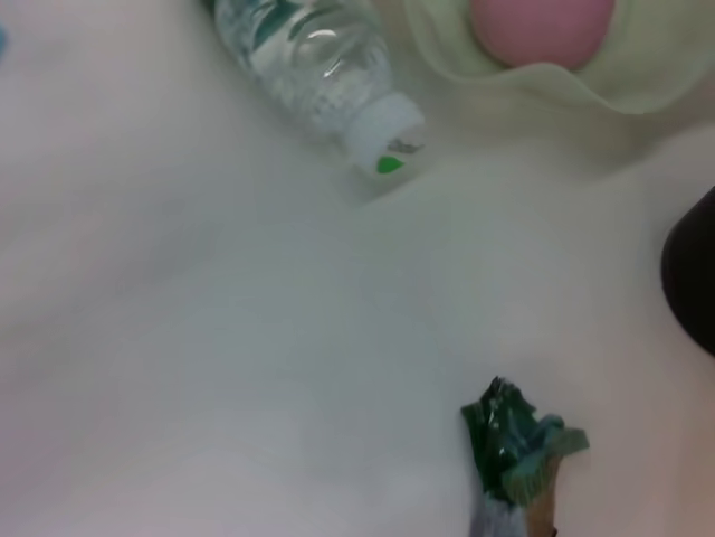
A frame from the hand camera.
<question>If I'm looking through this camera, how far away is the spot at (260, 119)? [inches] No need to be exact.</question>
<answer>around 12 inches</answer>
<question>How far is the spot at (275, 55) from where the picture was taken? [inches] No need to be exact.</question>
<answer>around 11 inches</answer>
<question>Between the spot at (19, 356) and the spot at (275, 55), how far is it? [inches] No need to be exact.</question>
<answer>around 6 inches</answer>
<question>Less than 5 inches between the lens and the spot at (523, 500)? True or false?</question>
<answer>false</answer>
<question>From where this photo was taken, how far away is the spot at (521, 328)? [inches] No need to be exact.</question>
<answer>around 11 inches</answer>
<question>i need the depth for the spot at (299, 441)
[inches] No need to be exact.</question>
<answer>around 10 inches</answer>
